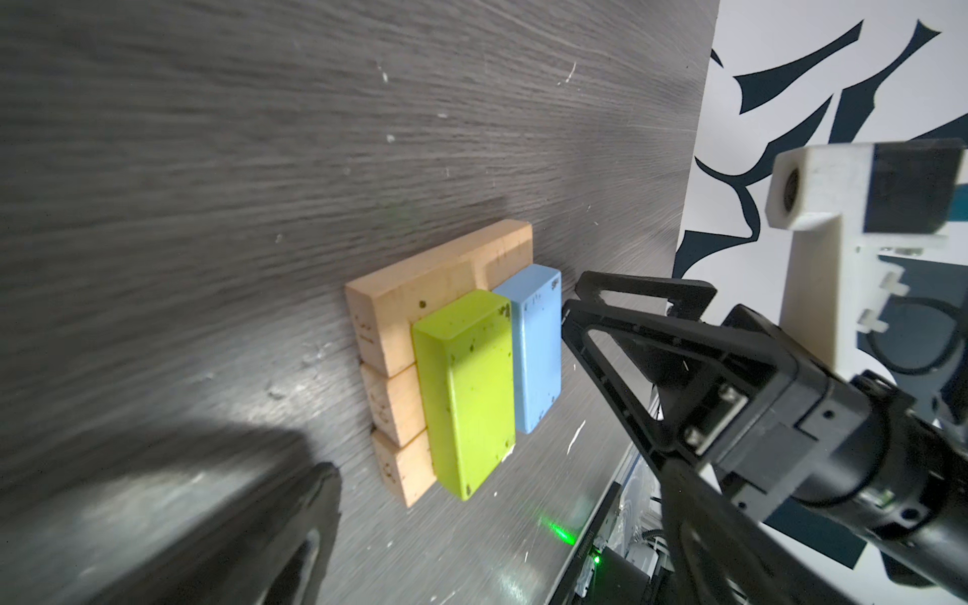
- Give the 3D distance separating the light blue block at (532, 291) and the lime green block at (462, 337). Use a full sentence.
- The distance separating the light blue block at (532, 291) and the lime green block at (462, 337) is roughly 3.7 cm.
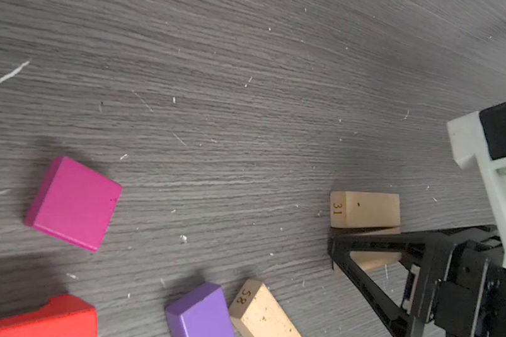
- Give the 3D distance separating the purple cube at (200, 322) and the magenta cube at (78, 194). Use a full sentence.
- The distance separating the purple cube at (200, 322) and the magenta cube at (78, 194) is roughly 8.9 cm.
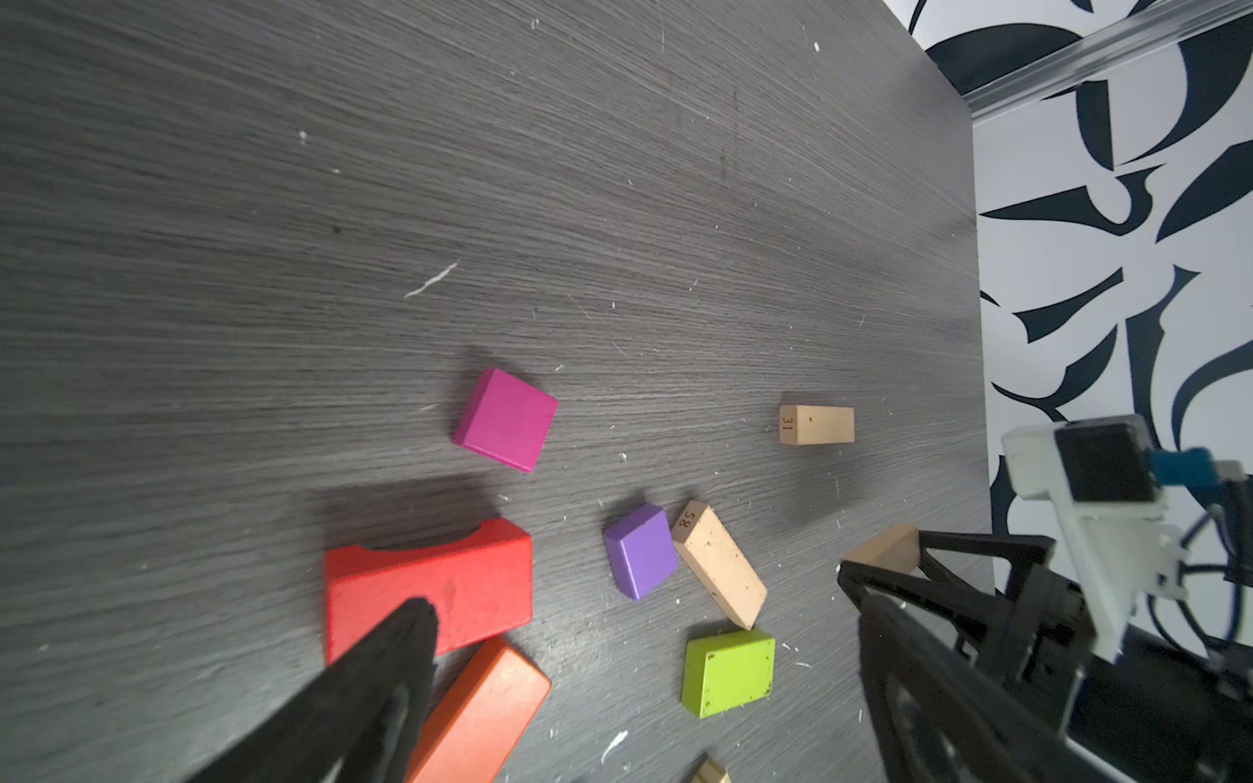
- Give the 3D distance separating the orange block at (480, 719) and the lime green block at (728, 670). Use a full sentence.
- The distance separating the orange block at (480, 719) and the lime green block at (728, 670) is roughly 13.7 cm.
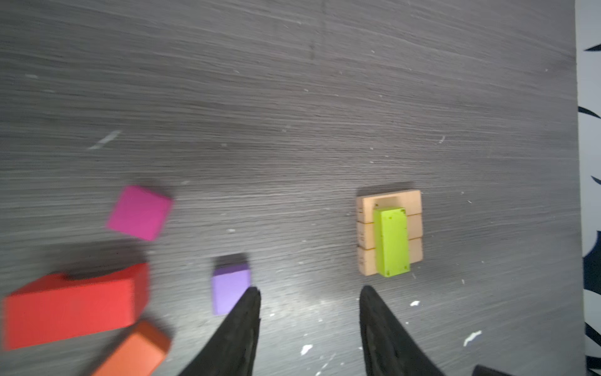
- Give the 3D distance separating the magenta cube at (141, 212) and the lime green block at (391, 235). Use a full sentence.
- The distance separating the magenta cube at (141, 212) and the lime green block at (391, 235) is roughly 21.2 cm.
